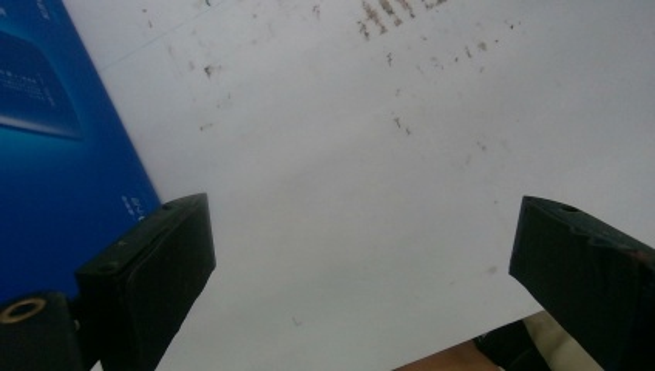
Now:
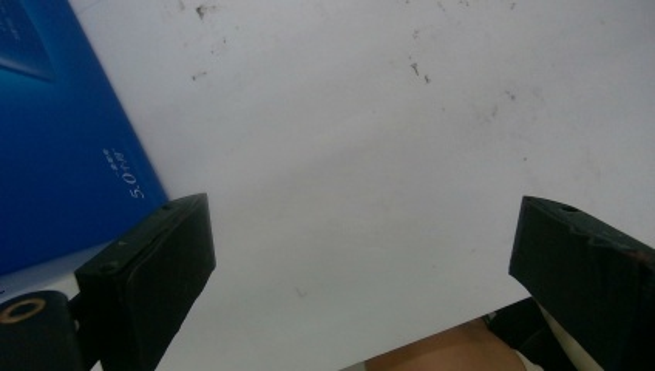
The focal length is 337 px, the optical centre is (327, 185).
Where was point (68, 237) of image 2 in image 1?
hidden
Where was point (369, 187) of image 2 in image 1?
[358, 227]
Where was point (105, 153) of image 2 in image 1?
[124, 200]
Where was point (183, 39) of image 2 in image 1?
[192, 94]
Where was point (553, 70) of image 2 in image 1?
[518, 124]
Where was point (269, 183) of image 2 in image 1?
[268, 222]
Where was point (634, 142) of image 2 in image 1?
[589, 188]
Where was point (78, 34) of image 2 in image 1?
[99, 91]
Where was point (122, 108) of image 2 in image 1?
[137, 155]
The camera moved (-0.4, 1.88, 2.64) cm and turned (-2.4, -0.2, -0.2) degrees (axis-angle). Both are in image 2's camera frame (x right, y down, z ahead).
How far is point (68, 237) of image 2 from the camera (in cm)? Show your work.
In image 1: hidden, so can't triangulate
Estimated depth ~ 15.3 cm
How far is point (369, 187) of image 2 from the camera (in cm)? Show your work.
In image 1: (358, 227)
Lens distortion: small
Corrected for the turn = (358, 227) rotated by (2.4, 0.2, 0.2) degrees = (359, 213)
Disparity in y = 213 - 187 = 26 px
Pixels from centre = 213 - 185 = 28 px
Depth = (focal length * move down - pixels from centre * move ahead) / disparity = (337 * 1.88 - 28 * 2.64) / 26 = (633.56 - 73.92) / 26 = 559.64 / 26 = 21.5 cm
